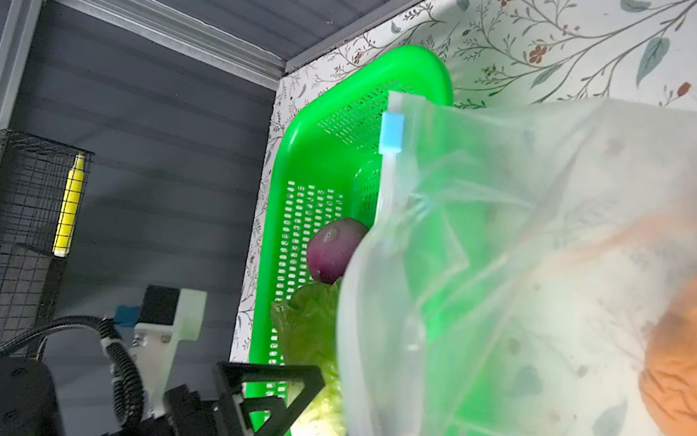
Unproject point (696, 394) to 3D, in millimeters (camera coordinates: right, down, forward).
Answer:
(163, 77, 192)

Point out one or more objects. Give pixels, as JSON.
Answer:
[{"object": "zip-top bag", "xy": [615, 285]}, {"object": "zipper", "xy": [386, 218]}]

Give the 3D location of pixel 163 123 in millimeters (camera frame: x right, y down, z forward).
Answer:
(-307, -150, 733)

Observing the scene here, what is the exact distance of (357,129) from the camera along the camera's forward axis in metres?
0.453

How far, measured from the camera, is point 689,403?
194 mm

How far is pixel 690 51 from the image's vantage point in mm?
248

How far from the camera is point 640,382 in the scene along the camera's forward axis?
221 mm

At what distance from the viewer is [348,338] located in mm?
103

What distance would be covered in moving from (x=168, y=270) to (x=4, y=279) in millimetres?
206

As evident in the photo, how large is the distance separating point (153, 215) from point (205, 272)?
0.125 metres

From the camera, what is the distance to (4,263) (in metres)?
0.612

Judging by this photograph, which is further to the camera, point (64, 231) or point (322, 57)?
point (322, 57)

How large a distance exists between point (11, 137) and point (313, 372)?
54.6 cm

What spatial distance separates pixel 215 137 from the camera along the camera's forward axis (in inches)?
30.77

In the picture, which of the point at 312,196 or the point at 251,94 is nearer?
the point at 312,196

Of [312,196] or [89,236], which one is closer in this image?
[312,196]

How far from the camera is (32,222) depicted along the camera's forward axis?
0.627 meters

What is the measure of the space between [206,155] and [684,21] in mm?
698
